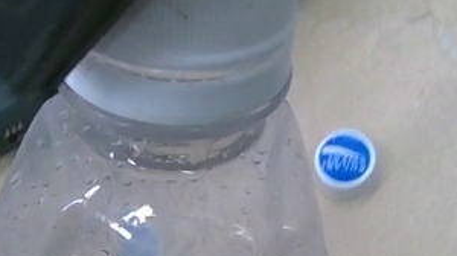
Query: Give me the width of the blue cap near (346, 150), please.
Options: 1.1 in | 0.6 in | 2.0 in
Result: 1.1 in
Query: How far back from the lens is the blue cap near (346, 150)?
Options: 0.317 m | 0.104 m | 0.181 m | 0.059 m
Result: 0.317 m
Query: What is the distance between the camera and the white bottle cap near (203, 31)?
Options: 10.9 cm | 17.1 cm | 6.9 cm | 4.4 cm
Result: 6.9 cm
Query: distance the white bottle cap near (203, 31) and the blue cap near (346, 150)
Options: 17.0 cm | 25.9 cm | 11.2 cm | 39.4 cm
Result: 25.9 cm
